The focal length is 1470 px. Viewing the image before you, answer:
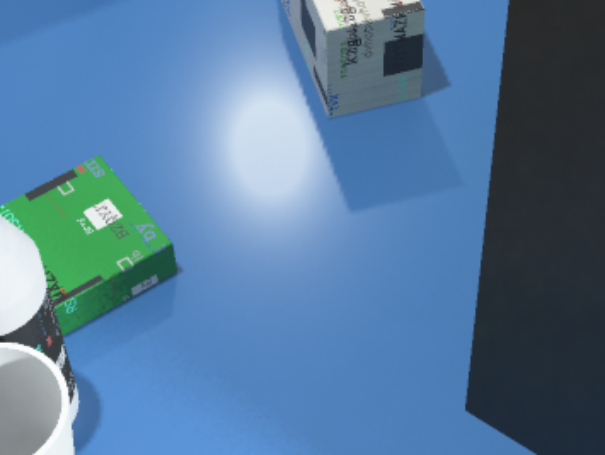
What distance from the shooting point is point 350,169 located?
34.83 inches

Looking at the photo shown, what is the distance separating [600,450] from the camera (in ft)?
1.95

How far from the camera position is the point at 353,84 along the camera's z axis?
2.928 ft

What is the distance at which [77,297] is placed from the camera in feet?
2.62

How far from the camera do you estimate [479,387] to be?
2.040ft

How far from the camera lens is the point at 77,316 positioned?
81.0 centimetres

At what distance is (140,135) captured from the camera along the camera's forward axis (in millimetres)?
907

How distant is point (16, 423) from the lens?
72.1 cm
